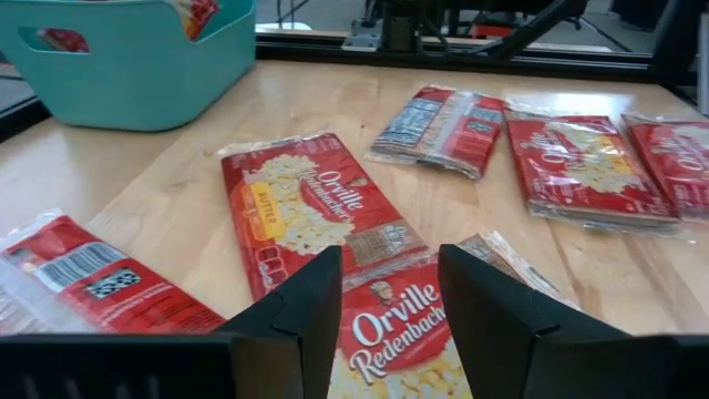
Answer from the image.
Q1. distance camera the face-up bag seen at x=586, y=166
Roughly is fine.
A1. ~30 centimeters

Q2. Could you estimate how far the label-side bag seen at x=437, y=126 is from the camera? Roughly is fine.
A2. ~35 centimeters

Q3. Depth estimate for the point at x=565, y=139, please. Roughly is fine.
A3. ~33 centimeters

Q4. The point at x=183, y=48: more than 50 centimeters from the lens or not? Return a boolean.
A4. False

